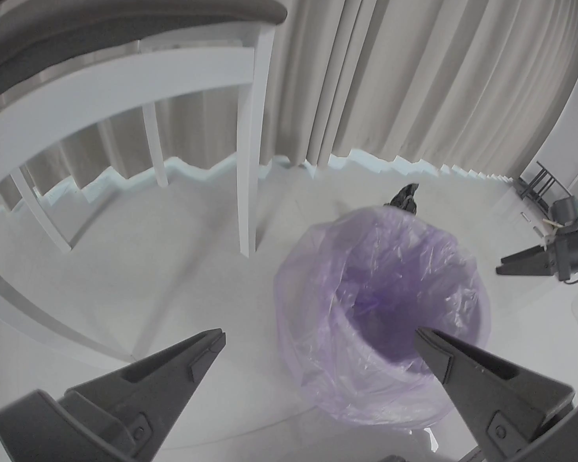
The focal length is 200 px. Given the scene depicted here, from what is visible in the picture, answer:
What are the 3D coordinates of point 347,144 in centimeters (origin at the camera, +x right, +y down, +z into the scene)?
(22.9, -34.4, 75.2)

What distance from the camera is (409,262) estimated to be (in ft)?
0.907

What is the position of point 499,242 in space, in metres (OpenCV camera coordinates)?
(1.006, 0.057, 0.675)

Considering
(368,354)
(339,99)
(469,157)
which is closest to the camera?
(368,354)

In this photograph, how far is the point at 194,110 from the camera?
0.497 metres

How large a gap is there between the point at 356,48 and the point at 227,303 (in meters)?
0.733

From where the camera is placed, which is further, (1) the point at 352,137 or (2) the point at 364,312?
(1) the point at 352,137

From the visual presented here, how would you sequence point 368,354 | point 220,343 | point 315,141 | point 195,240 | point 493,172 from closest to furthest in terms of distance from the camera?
point 220,343 → point 368,354 → point 195,240 → point 315,141 → point 493,172

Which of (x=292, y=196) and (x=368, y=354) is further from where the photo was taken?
(x=292, y=196)

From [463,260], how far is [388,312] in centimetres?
15.9

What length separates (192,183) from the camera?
2.019 ft

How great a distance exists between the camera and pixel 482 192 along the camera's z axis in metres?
1.016

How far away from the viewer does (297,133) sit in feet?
2.084

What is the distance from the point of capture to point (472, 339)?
154 millimetres

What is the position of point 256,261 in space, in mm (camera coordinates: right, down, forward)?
(-76, 70, 469)

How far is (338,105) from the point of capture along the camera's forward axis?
56.8 cm

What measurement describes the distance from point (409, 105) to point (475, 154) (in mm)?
881

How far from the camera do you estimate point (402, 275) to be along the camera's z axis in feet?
0.945

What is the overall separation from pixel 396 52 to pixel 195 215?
0.842 metres

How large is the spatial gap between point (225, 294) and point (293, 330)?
262 mm

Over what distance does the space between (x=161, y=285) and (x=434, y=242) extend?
514mm

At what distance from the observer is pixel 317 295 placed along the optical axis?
7.06 inches

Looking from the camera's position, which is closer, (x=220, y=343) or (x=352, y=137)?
(x=220, y=343)
